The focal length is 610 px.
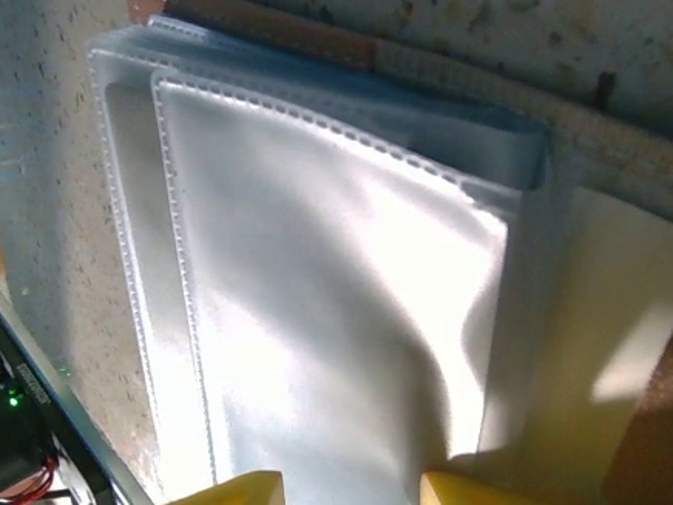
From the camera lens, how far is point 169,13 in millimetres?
107

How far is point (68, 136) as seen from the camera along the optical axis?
0.184 meters

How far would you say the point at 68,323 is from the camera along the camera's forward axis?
0.910 feet

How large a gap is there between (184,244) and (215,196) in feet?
0.047

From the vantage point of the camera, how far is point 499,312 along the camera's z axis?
0.065 m

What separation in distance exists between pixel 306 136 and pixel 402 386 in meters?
0.035

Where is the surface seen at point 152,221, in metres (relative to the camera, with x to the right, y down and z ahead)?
(-0.030, -0.005, 0.100)

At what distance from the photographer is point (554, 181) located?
0.061 metres

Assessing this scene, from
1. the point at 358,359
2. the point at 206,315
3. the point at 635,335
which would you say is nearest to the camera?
the point at 635,335

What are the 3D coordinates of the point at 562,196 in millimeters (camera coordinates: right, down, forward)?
(23, -6, 61)

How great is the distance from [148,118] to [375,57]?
3.4 centimetres

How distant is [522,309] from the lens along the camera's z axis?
0.065 metres

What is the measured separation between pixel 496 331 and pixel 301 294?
2.9 cm

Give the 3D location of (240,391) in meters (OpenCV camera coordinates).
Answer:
(-0.017, 0.025, 0.108)

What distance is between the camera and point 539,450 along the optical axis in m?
0.073

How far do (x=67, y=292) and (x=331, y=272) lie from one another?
0.211 metres

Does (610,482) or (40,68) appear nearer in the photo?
(610,482)

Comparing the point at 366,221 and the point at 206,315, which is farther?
the point at 206,315

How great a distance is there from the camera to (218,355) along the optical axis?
0.351 feet

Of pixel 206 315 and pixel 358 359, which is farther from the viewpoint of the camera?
pixel 206 315

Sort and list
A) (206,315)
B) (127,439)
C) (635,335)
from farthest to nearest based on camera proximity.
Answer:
(127,439) → (206,315) → (635,335)

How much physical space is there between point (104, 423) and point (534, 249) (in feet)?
0.935

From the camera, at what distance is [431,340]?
0.239ft
